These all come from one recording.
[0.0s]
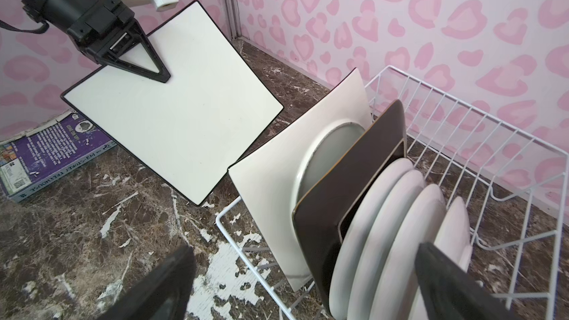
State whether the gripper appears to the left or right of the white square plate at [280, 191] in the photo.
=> right
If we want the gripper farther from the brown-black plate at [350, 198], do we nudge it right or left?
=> left
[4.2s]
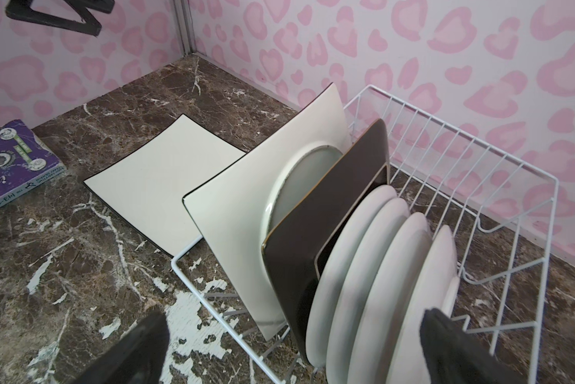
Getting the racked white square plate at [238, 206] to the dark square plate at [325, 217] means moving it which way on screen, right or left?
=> right
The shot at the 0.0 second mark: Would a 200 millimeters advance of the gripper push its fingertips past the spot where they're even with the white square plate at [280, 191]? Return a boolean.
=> true
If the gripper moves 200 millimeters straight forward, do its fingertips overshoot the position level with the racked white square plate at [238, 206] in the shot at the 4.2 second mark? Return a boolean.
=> true
